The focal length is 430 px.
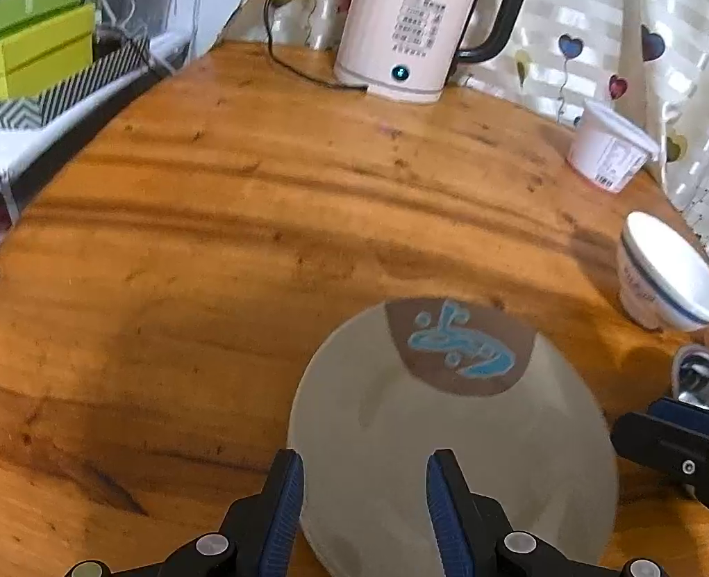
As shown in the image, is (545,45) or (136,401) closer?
(136,401)

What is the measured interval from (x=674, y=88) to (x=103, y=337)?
817mm

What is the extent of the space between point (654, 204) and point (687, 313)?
1.279 ft

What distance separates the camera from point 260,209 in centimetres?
28.1

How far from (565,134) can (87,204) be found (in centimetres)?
66.0

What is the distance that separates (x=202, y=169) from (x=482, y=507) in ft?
0.98

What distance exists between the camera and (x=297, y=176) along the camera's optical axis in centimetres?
31.7

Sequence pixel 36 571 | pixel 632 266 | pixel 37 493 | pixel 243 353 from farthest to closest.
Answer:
pixel 632 266
pixel 243 353
pixel 37 493
pixel 36 571

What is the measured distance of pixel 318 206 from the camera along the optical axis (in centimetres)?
29.5

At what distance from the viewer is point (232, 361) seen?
19.8cm

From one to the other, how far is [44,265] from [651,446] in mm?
325

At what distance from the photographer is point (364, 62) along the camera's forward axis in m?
0.47

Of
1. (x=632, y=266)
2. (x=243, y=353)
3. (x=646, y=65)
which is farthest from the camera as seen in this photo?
(x=646, y=65)

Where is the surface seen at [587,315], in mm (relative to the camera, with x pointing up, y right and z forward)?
(-15, 175, 286)

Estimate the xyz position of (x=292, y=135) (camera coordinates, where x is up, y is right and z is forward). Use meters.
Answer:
(0.138, -0.055, 0.364)

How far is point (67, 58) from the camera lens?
1.168 feet

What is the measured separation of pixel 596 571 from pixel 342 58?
556 millimetres

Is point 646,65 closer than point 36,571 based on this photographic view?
No

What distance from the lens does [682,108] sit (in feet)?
1.72

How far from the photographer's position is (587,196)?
0.44m

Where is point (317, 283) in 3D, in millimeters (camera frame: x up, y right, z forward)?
(3, -21, 244)

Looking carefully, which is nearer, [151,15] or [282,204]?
[282,204]

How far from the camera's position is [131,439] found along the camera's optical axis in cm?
16.0
